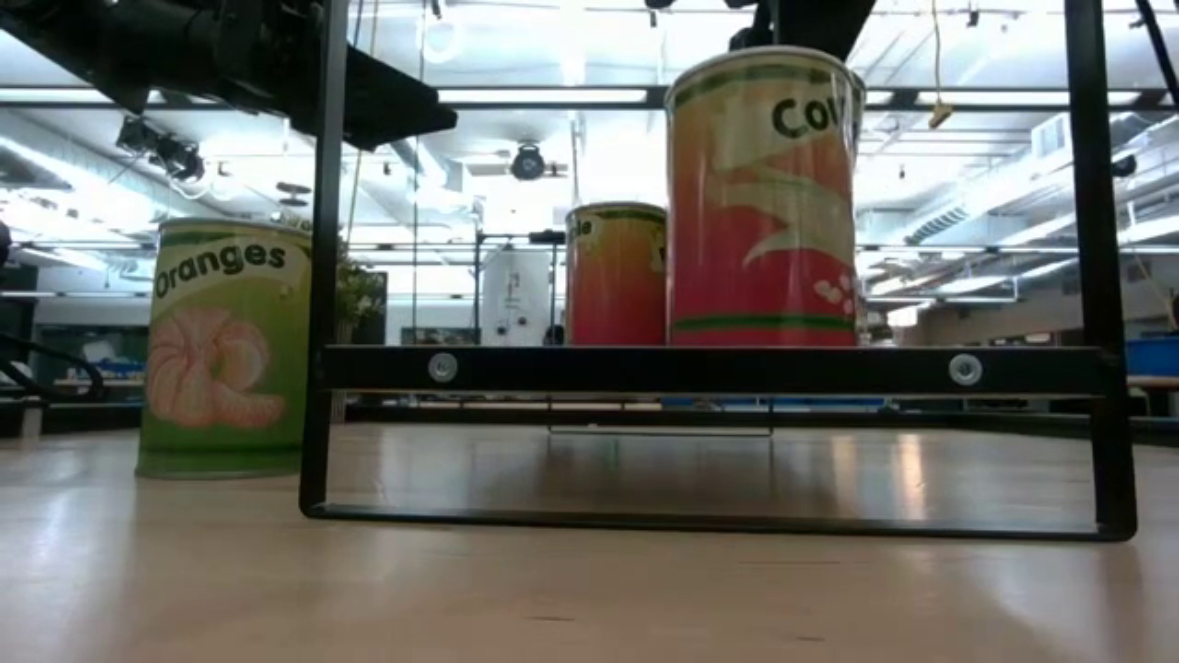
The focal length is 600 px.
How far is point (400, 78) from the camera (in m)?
0.36
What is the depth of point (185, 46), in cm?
36.9
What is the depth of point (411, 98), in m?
0.37
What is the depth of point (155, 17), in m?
0.37
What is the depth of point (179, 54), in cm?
37.0
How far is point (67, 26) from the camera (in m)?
0.37
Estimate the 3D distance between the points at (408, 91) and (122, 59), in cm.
18.5
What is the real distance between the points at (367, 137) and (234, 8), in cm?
13.1
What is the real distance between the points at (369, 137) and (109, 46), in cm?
15.6
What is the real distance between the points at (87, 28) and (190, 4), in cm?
6.7
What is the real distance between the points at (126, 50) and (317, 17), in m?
0.14
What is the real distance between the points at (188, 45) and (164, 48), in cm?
1.6
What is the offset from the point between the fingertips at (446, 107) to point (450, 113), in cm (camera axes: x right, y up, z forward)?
-0.3, 0.5, 2.4
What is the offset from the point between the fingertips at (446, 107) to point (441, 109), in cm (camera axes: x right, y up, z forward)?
-1.0, 0.8, 2.4
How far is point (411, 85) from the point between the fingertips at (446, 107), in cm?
3.5
